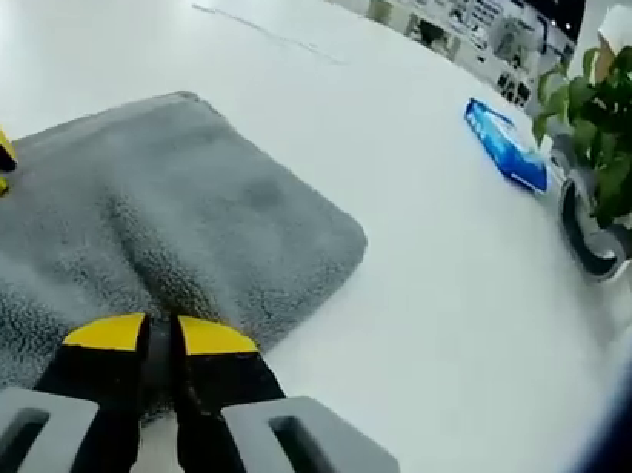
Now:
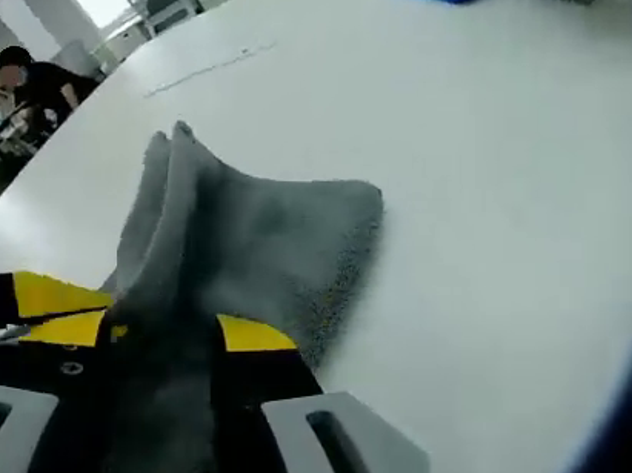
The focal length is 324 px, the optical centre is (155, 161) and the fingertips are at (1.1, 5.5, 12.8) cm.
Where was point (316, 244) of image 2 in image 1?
[291, 249]
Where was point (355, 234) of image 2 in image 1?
[335, 268]
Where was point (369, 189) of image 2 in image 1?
[361, 236]
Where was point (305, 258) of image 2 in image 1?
[275, 254]
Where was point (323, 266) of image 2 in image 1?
[289, 272]
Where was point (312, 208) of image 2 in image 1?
[303, 214]
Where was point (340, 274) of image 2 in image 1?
[304, 293]
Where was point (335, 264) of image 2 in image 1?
[304, 282]
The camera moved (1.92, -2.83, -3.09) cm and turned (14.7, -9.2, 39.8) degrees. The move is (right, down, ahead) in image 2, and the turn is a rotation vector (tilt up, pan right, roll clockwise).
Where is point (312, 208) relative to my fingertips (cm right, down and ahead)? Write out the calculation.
Match in image 1: (303, 214)
Lens distortion: significant, but it mostly cancels in the depth
Without the rotation = (303, 214) rotated by (-14.7, 9.2, -39.8) degrees = (404, 162)
Shift in x = 404 - 312 = 92 px
Pixels from centre = 404 - 155 = 249 px
Depth = (focal length * move right - pixels from centre * move ahead) / shift = (324 * 1.92 - 249 * (-3.09)) / 92 = (622.08 - (-769.41)) / 92 = 1391.49 / 92 = 15.1 cm
Right of the camera ~ 8.1 cm
Down from the camera ~ 2.4 cm
From the fingertips = (right, down, depth) - fingertips = (8.1, 2.4, 15.1) - (1.1, 5.5, 12.8) = (7.0, -3.1, 2.3) cm
Is that point where the fingertips would close? no
